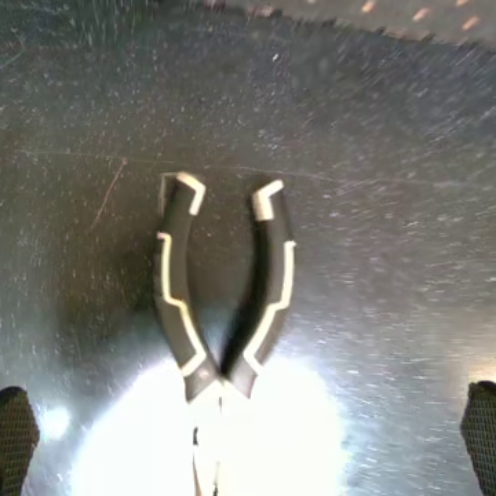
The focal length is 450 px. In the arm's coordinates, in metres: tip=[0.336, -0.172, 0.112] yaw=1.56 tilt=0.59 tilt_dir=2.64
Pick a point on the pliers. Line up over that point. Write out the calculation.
Pliers: pixel (218, 386)
Spot straight below the gripper: (190, 348)
Error right in the image: about 0.013 m
Error up in the image: about -0.017 m
Image right, in the arm's axes = (cos(yaw), sin(yaw)) = (cos(1.56), sin(1.56)) = (0.011, 1.000)
Image up, in the arm's axes = (-sin(yaw), cos(yaw)) = (-1.000, 0.011)
Move = error right * image right + error up * image up = 0.013 * (0.011, 1.000) + (-0.017) * (-1.000, 0.011) = (0.017, 0.013) m
Target = tip + move = (0.336, -0.172) + (0.017, 0.013) = (0.353, -0.159) m
Length of the move = sqrt(0.017^2 + 0.013^2) = 0.021 m
Lined up before moving (within 0.02 m)? 0.021 >= 0.02, so no
